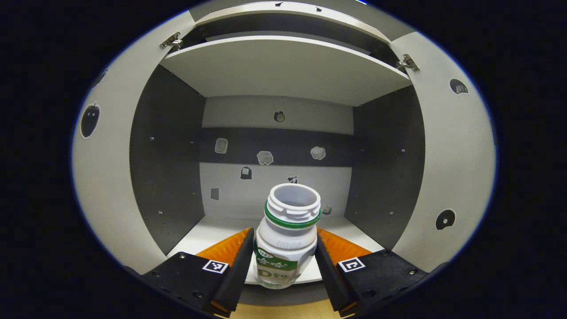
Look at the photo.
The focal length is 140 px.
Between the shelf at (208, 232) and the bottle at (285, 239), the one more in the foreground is the bottle.
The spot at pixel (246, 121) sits 391 mm from the camera.
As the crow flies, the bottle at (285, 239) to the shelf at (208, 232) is 345 mm.
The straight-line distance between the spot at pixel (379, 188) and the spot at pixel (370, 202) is 60 mm.
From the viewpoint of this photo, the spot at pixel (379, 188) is 297 mm away.
